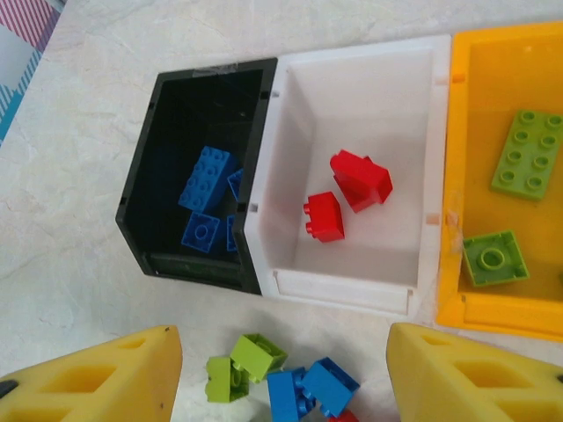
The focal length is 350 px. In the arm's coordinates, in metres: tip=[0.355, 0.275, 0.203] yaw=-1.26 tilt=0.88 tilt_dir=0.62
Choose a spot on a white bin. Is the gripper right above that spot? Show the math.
White bin: at (352, 96)
Spot straight below the gripper: (371, 341)
Gap right in the image ~ 0.010 m (measured in the arm's xy plane; from this camera angle, the point appears left of the landing spot)
Gap up in the image ~ 0.187 m
Image right, in the arm's axes = (cos(yaw), sin(yaw)) = (cos(-1.26), sin(-1.26)) = (0.306, -0.952)
Image up, in the arm's axes = (-sin(yaw), cos(yaw)) = (0.952, 0.306)
Move = gap right * image right + gap up * image up = 0.010 * (0.306, -0.952) + 0.187 * (0.952, 0.306) = (0.181, 0.048) m
Goal = tip + move = (0.355, 0.275) + (0.181, 0.048) = (0.536, 0.323) m
Distance to move = sqrt(0.181**2 + 0.048**2) = 0.187 m
Lined up (within 0.02 m)? 0.187 >= 0.02, so no
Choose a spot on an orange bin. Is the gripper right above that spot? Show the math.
Orange bin: at (493, 311)
Spot straight below the gripper: (371, 341)
Gap right in the image ~ 0.075 m
Gap up in the image ~ 0.015 m
Image right, in the arm's axes = (cos(yaw), sin(yaw)) = (cos(-1.26), sin(-1.26)) = (0.306, -0.952)
Image up, in the arm's axes = (-sin(yaw), cos(yaw)) = (0.952, 0.306)
Move = gap right * image right + gap up * image up = 0.075 * (0.306, -0.952) + 0.015 * (0.952, 0.306) = (0.037, -0.067) m
Goal = tip + move = (0.355, 0.275) + (0.037, -0.067) = (0.392, 0.208) m
Distance to move = sqrt(0.037**2 + (-0.067)**2) = 0.077 m
Lined up (within 0.02 m)? 0.077 >= 0.02, so no
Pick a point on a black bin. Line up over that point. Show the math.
Black bin: at (199, 268)
Spot straight below the gripper: (371, 341)
Gap right in the image ~ -0.127 m
Gap up in the image ~ 0.058 m
Image right, in the arm's axes = (cos(yaw), sin(yaw)) = (cos(-1.26), sin(-1.26)) = (0.306, -0.952)
Image up, in the arm's axes = (-sin(yaw), cos(yaw)) = (0.952, 0.306)
Move = gap right * image right + gap up * image up = -0.127 * (0.306, -0.952) + 0.058 * (0.952, 0.306) = (0.016, 0.139) m
Goal = tip + move = (0.355, 0.275) + (0.016, 0.139) = (0.371, 0.414) m
Distance to move = sqrt(0.016**2 + 0.139**2) = 0.140 m
Already lined up (within 0.02 m)? 0.140 >= 0.02, so no
